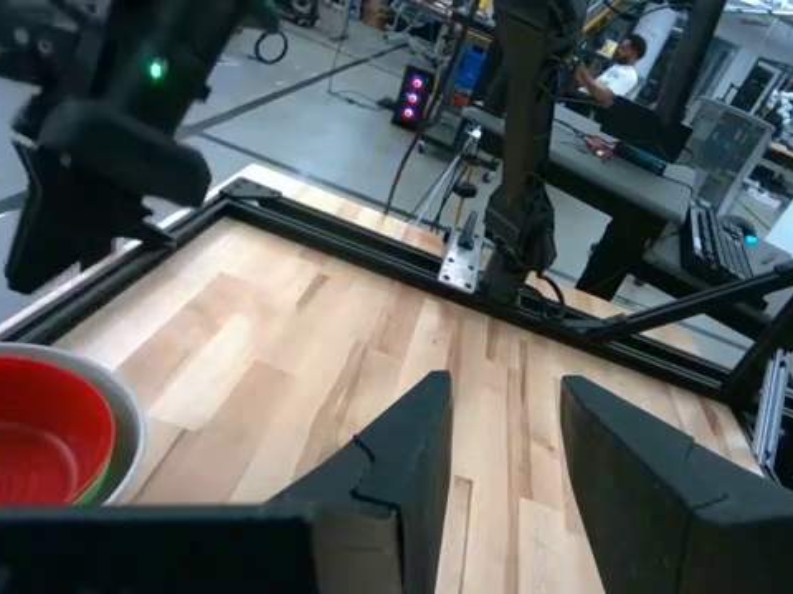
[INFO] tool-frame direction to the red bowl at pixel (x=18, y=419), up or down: Down.
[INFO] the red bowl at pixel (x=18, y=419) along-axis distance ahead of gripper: 7.1 in.
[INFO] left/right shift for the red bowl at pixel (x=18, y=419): Left by 11.0 in.
